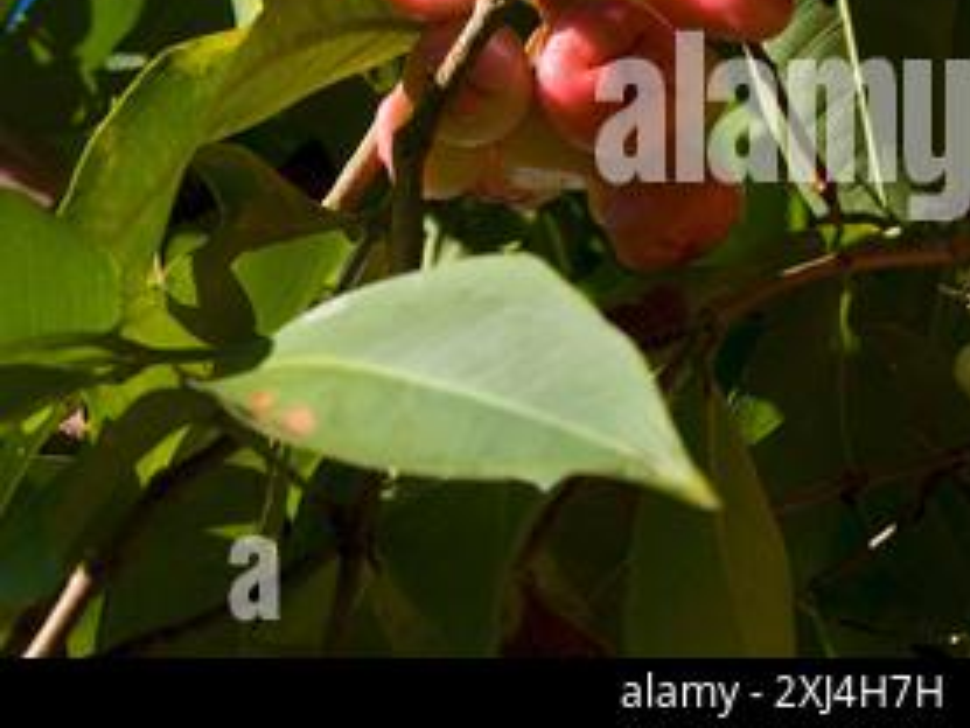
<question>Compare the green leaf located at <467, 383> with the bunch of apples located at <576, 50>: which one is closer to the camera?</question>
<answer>The green leaf</answer>
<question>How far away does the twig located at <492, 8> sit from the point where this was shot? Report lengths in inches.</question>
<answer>~38.6 inches</answer>
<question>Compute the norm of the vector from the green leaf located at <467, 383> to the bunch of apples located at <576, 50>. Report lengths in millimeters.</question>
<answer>~177 millimeters</answer>
